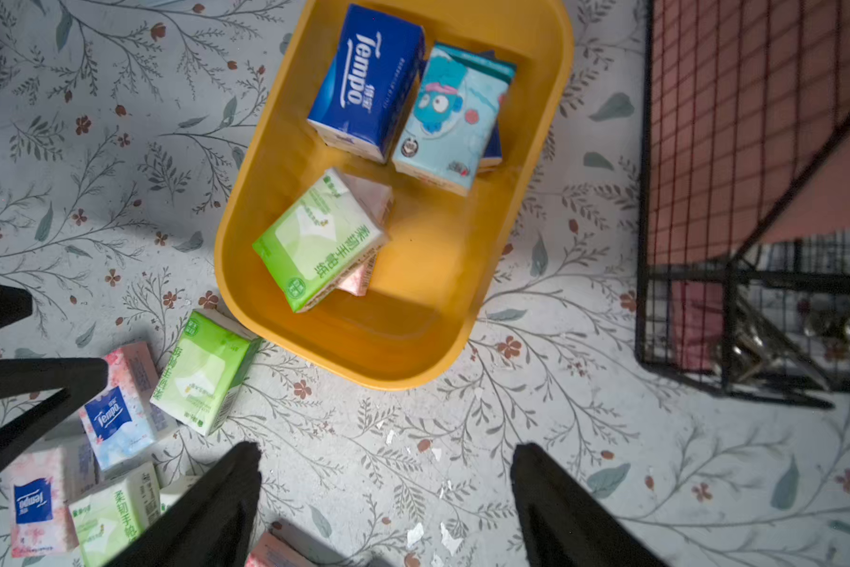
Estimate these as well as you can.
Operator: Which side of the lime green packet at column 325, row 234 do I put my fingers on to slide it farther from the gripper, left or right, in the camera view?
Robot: right
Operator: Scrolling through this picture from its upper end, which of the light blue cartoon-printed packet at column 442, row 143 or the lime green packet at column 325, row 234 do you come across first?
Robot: the light blue cartoon-printed packet
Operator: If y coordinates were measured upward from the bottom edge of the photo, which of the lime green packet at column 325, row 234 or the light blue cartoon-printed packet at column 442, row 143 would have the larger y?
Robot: the light blue cartoon-printed packet
